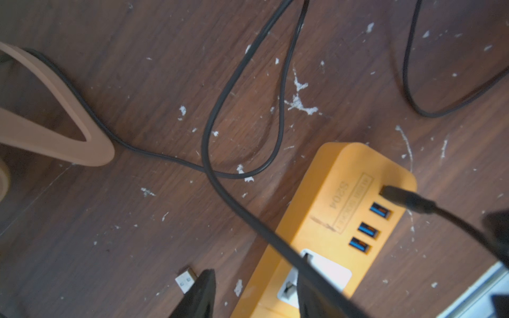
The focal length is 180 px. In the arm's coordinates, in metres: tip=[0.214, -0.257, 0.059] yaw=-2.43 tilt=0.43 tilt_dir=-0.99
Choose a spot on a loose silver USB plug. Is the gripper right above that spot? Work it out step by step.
Loose silver USB plug: pixel (186, 281)
Spot straight below the gripper: (251, 235)
Error right in the image ≈ -0.048 m
Error up in the image ≈ -0.030 m
Image right, in the arm's axes = (cos(yaw), sin(yaw)) = (cos(-2.43), sin(-2.43)) = (-0.757, -0.653)
Image up, in the arm's axes = (-sin(yaw), cos(yaw)) = (0.653, -0.757)
Move = error right × image right + error up × image up = -0.048 × (-0.757, -0.653) + (-0.030) × (0.653, -0.757) = (0.017, 0.054) m
Target = tip + move = (0.214, -0.257) + (0.017, 0.054) = (0.231, -0.203) m
Distance to move = √(0.017² + 0.054²) = 0.057 m
Lined up (within 0.02 m)? 0.057 ≥ 0.02, so no
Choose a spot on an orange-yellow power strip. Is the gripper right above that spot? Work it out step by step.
Orange-yellow power strip: pixel (330, 192)
Spot straight below the gripper: (251, 235)
Error right in the image ≈ 0.046 m
Error up in the image ≈ 0.036 m
Image right, in the arm's axes = (cos(yaw), sin(yaw)) = (cos(-2.43), sin(-2.43)) = (-0.757, -0.653)
Image up, in the arm's axes = (-sin(yaw), cos(yaw)) = (0.653, -0.757)
Move = error right × image right + error up × image up = 0.046 × (-0.757, -0.653) + 0.036 × (0.653, -0.757) = (-0.011, -0.057) m
Target = tip + move = (0.214, -0.257) + (-0.011, -0.057) = (0.203, -0.314) m
Distance to move = √((-0.011)² + (-0.057)²) = 0.058 m
Lined up (within 0.02 m)? 0.058 ≥ 0.02, so no
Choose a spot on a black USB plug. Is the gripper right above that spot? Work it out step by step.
Black USB plug: pixel (399, 198)
Spot straight below the gripper: (251, 235)
Error right in the image ≈ 0.075 m
Error up in the image ≈ 0.035 m
Image right, in the arm's axes = (cos(yaw), sin(yaw)) = (cos(-2.43), sin(-2.43)) = (-0.757, -0.653)
Image up, in the arm's axes = (-sin(yaw), cos(yaw)) = (0.653, -0.757)
Move = error right × image right + error up × image up = 0.075 × (-0.757, -0.653) + 0.035 × (0.653, -0.757) = (-0.034, -0.075) m
Target = tip + move = (0.214, -0.257) + (-0.034, -0.075) = (0.180, -0.332) m
Distance to move = √((-0.034)² + (-0.075)²) = 0.082 m
Lined up (within 0.02 m)? 0.082 ≥ 0.02, so no
